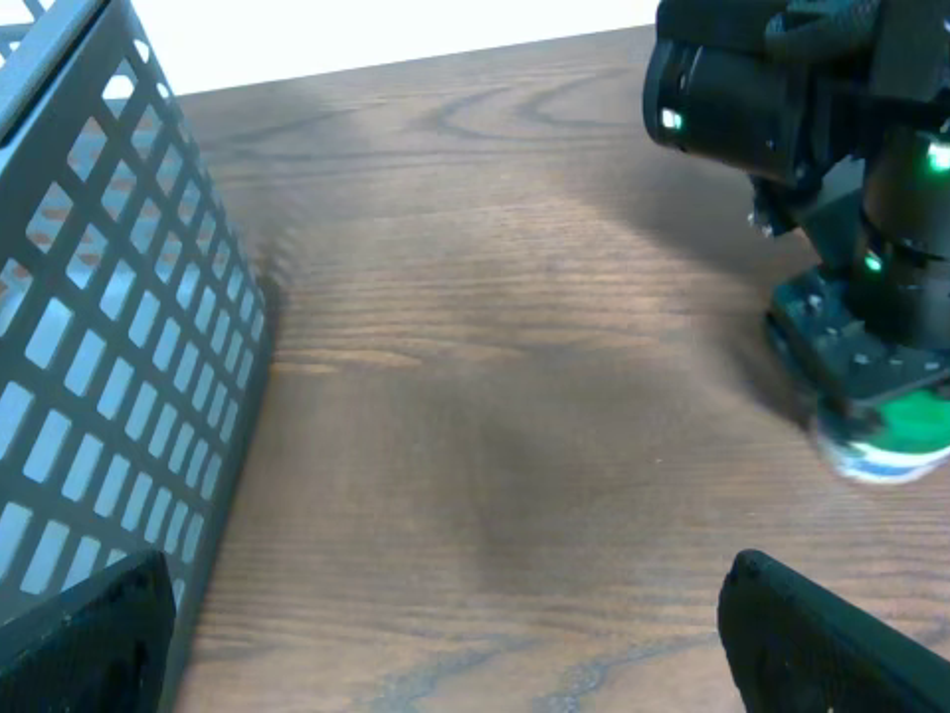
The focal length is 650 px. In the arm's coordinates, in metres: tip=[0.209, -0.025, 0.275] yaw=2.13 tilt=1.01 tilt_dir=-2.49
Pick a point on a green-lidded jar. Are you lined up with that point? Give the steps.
Green-lidded jar: pixel (933, 422)
Where the gripper would land if it went straight down: (517, 703)
Offset right in the picture ≈ 0.194 m
Offset up in the picture ≈ 0.103 m
Picture right, in the arm's axes = (cos(yaw), sin(yaw)) = (cos(2.13), sin(2.13)) = (-0.531, 0.848)
Picture up, in the arm's axes = (-sin(yaw), cos(yaw)) = (-0.848, -0.531)
Move = offset right × picture right + offset up × picture up = 0.194 × (-0.531, 0.848) + 0.103 × (-0.848, -0.531) = (-0.190, 0.110) m
New position = tip + move = (0.209, -0.025) + (-0.190, 0.110) = (0.019, 0.085) m
Distance to move = √((-0.190)² + 0.110²) = 0.220 m
Lined up (within 0.02 m)? 0.220 ≥ 0.02, so no
